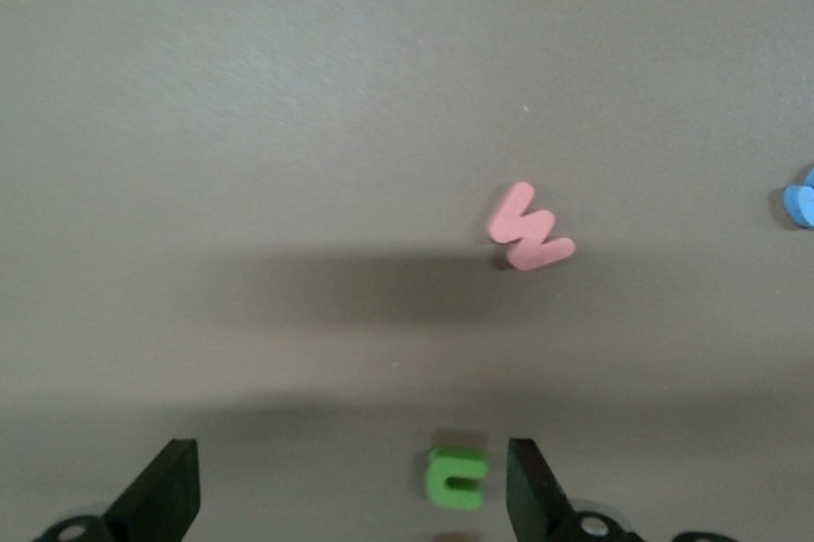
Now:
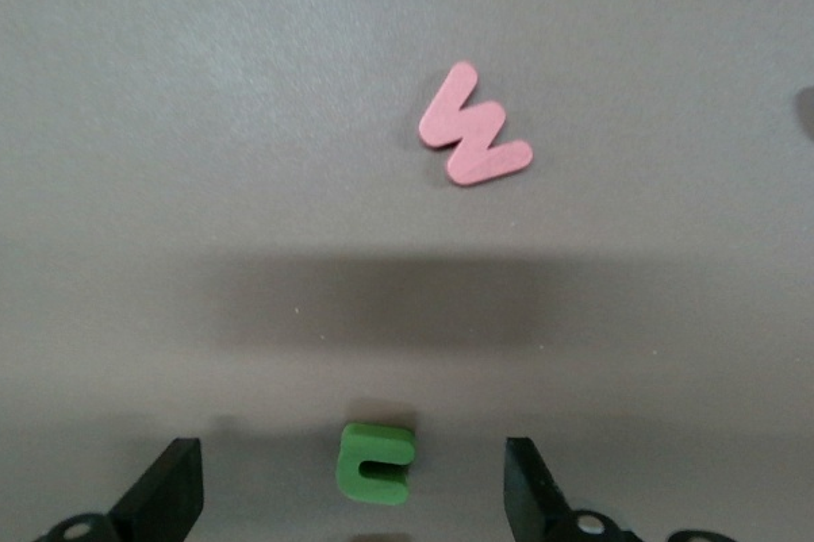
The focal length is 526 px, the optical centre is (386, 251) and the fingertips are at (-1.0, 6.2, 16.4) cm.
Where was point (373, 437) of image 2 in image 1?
[455, 458]
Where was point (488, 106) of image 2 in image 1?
[542, 213]
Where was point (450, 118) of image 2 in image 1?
[514, 222]
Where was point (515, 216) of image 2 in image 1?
[561, 291]
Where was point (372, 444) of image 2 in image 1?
[454, 463]
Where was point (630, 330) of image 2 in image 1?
[647, 371]
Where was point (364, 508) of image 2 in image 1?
[446, 512]
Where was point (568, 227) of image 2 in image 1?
[601, 298]
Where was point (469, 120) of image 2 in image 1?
[528, 224]
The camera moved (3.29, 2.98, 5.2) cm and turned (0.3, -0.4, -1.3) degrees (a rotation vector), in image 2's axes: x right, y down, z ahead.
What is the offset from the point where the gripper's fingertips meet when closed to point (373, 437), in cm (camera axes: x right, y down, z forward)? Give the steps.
In image 1: (455, 458)
Lens distortion: small
Corrected for the turn = (455, 458) rotated by (-0.3, 0.4, 1.3) degrees = (454, 463)
Shift in x = 454 − 373 = 81 px
Pixels from centre = 454 − 386 = 68 px
Depth = (focal length × move right − pixels from centre × move ahead) / shift = (526 × 3.29 − 68 × 5.2) / 81 = (1730.54 − 353.6) / 81 = 1376.94 / 81 = 17.0 cm
Right of the camera = (x − centre x) × depth / focal length = (373 − 386) × 17.0 / 526 = -0.4 cm
Down from the camera = (y − centre y) × depth / focal length = (437 − 251) × 17.0 / 526 = 6.0 cm
From the fingertips = (right, down, depth) − fingertips = (-0.4, 6.0, 17.0) − (-1.0, 6.2, 16.4) = (0.6, -0.2, 0.6) cm
Would the fingertips close on that exact spot? maybe
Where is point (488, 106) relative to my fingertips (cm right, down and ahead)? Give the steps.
In image 1: (542, 213)
Lens distortion: small
Corrected for the turn = (542, 213) rotated by (-0.3, 0.4, 1.3) degrees = (547, 219)
Shift in y = 219 − 106 = 113 px
Pixels from centre = 219 − 251 = -32 px
Depth = (focal length × move down − pixels from centre × move ahead) / shift = (526 × 2.98 − (-32) × 5.2) / 113 = (1567.48 − (-166.4)) / 113 = 1733.88 / 113 = 15.3 cm
Right of the camera = (x − centre x) × depth / focal length = (488 − 386) × 15.3 / 526 = 3.0 cm
Down from the camera = (y − centre y) × depth / focal length = (106 − 251) × 15.3 / 526 = -4.2 cm
From the fingertips = (right, down, depth) − fingertips = (3.0, -4.2, 15.3) − (-1.0, 6.2, 16.4) = (4.0, -10.4, -1.1) cm
Would the fingertips close on that exact spot? no
